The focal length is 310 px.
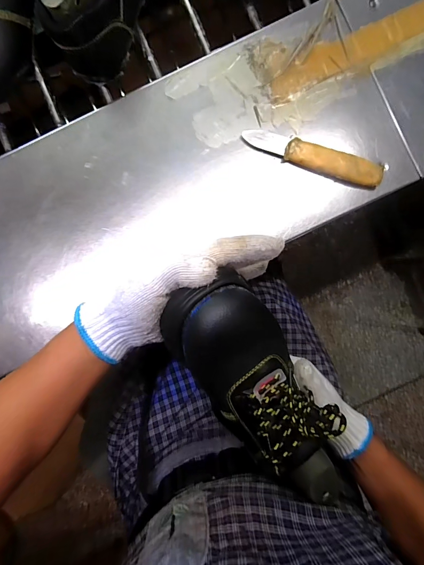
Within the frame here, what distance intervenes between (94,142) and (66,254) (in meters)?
0.136

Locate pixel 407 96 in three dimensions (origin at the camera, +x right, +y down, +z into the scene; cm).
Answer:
(23.0, -21.8, 36.5)

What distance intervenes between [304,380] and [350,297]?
846mm

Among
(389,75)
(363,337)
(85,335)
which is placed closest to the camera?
(85,335)

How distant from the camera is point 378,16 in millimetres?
360

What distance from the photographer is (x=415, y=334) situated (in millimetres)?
1066

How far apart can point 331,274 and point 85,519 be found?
1.203 meters

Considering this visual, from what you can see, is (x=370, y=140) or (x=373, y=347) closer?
(x=370, y=140)

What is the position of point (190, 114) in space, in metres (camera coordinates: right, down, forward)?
(-0.025, -0.197, 0.365)

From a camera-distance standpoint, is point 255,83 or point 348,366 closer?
point 255,83

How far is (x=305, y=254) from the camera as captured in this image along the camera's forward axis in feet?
3.518

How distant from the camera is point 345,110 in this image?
1.190 ft

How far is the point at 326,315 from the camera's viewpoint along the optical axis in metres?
1.072

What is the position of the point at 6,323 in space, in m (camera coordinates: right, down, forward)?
(-0.246, 0.049, 0.372)

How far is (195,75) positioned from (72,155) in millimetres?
173

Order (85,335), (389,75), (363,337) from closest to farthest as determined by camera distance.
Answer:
1. (85,335)
2. (389,75)
3. (363,337)

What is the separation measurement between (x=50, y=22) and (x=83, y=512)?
1.331 m

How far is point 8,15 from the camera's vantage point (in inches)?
13.84

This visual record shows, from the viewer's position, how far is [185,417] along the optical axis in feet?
1.495

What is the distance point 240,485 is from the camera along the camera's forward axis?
0.342m

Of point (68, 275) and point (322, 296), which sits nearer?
point (68, 275)

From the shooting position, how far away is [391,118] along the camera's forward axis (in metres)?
0.362

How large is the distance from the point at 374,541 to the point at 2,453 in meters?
0.313
